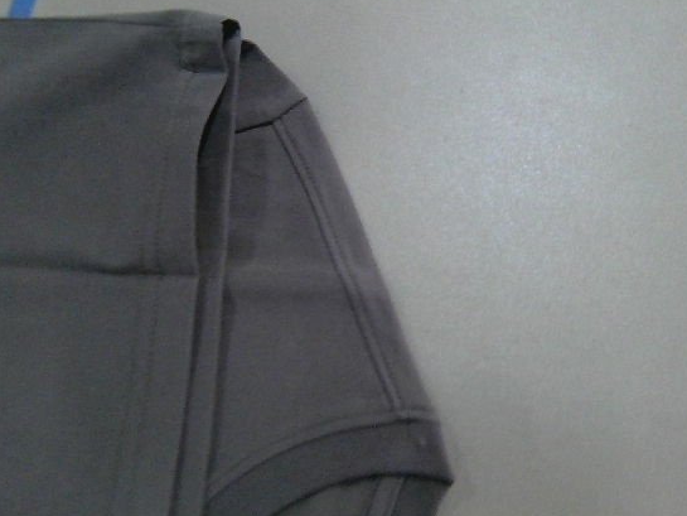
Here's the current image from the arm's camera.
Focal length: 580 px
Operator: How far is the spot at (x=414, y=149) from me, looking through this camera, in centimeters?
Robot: about 23.2 cm
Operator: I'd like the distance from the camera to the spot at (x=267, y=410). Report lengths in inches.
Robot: about 7.9 in
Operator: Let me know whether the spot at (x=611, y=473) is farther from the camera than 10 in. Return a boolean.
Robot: false
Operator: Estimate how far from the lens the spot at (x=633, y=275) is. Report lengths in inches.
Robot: about 8.5 in
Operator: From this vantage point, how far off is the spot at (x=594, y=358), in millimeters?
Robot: about 206 mm
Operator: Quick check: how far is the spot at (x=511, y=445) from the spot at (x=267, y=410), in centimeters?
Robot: about 8.4 cm
